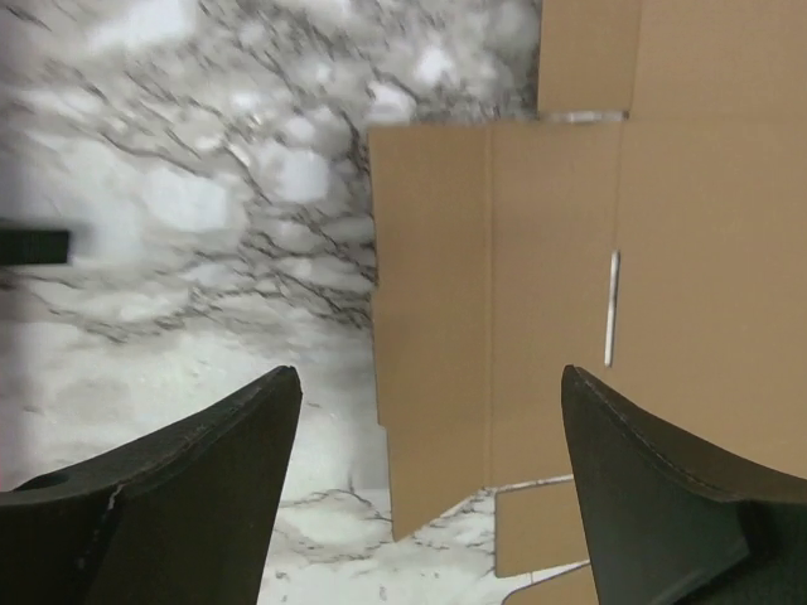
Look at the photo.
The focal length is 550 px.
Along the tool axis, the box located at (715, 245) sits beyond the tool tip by 119 millimetres.
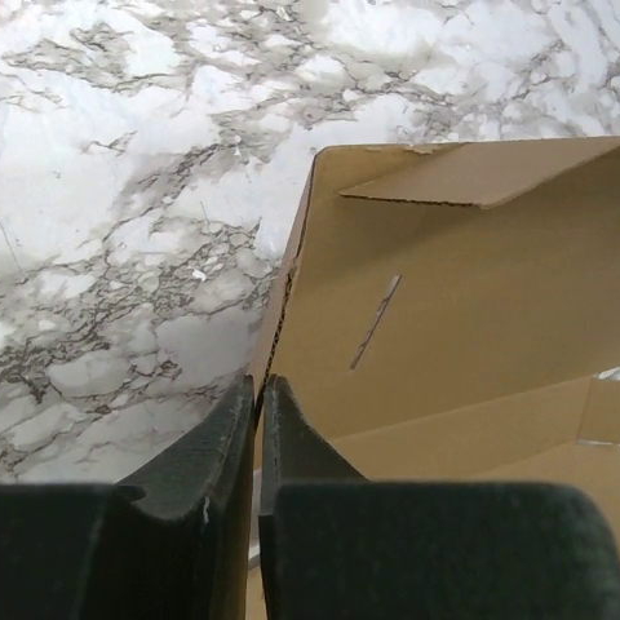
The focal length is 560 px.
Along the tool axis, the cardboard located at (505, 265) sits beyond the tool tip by 91 millimetres.
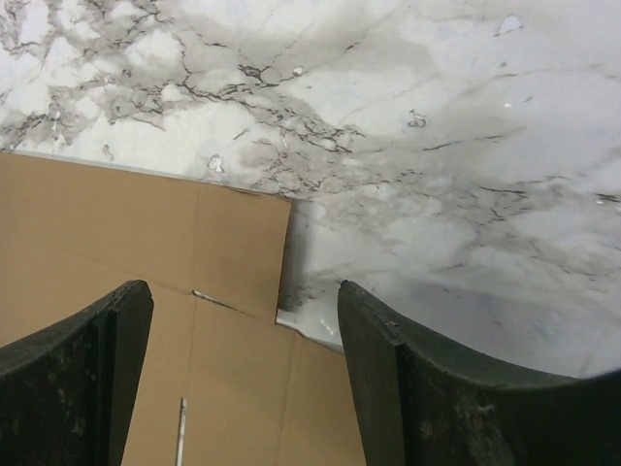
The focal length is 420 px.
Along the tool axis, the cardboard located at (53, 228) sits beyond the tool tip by 113 millimetres.
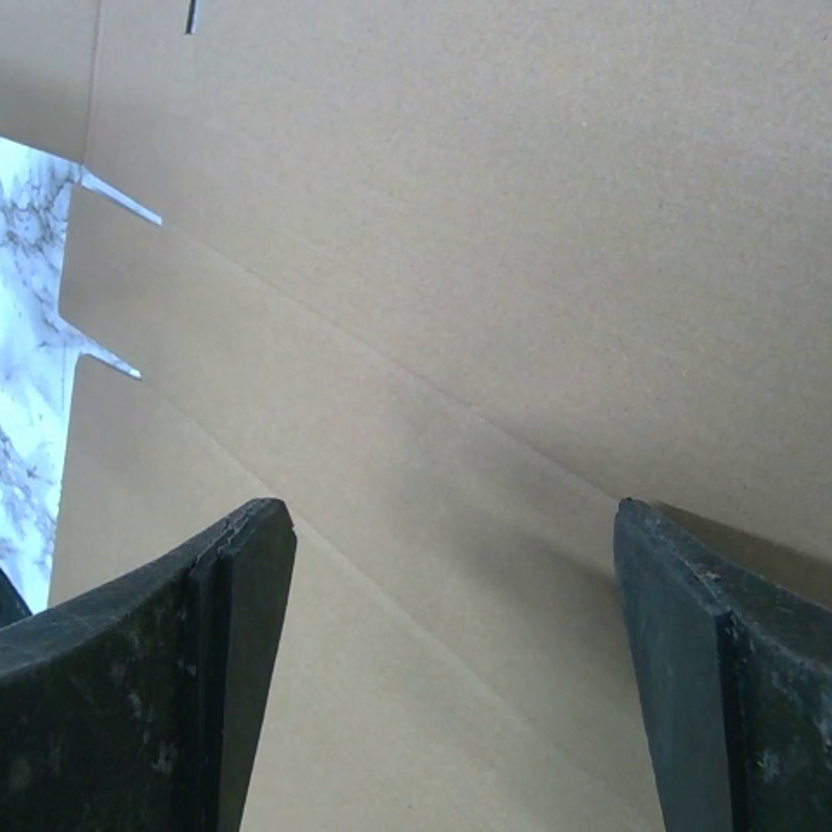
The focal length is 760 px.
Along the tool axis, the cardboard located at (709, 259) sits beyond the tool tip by 30 millimetres.
